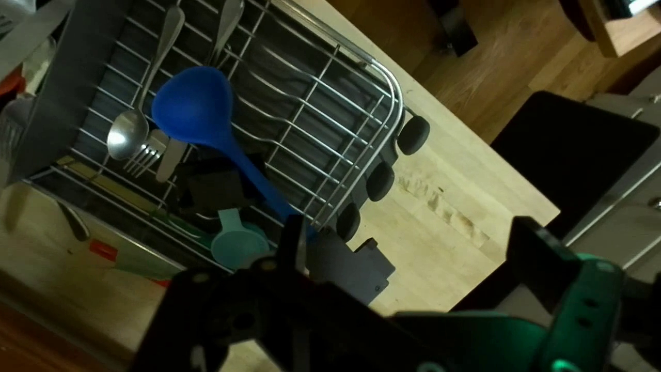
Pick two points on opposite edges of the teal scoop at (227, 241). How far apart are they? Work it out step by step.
Real span ≈ 6.5 cm
Opposite edges: (210, 251), (256, 226)
Apparent span = √((256 − 210)² + (251 − 226)²) = 52 px
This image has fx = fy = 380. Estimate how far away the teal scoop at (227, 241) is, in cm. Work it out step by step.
Distance = focal length × real span ÷ apparent span = 380 × 6.5 ÷ 52 = 47.5 cm
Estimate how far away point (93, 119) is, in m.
0.47
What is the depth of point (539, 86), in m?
1.32
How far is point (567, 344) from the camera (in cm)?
7.6
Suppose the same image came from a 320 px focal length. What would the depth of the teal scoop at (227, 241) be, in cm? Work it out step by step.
Distance = focal length × real span ÷ apparent span = 320 × 6.5 ÷ 52 = 40.0 cm
